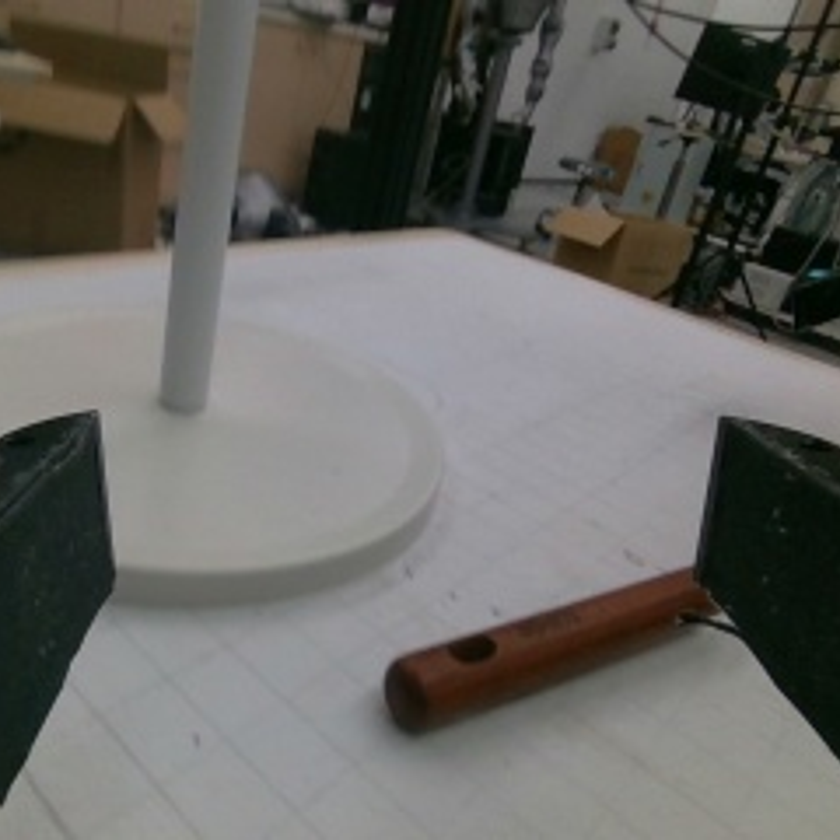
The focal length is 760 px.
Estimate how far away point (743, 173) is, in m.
3.323
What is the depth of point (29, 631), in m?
0.077
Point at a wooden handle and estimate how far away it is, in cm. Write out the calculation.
Pixel: (502, 663)
Edges: (538, 617), (558, 681)
Size in the image = sqrt((558 - 538)^2 + (681 - 617)^2) = 67 px
Real size ≈ 1.8 cm
Depth = focal length * real size / size in the image = 760 * 1.8 / 67 = 20.4 cm
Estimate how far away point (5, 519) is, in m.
0.072
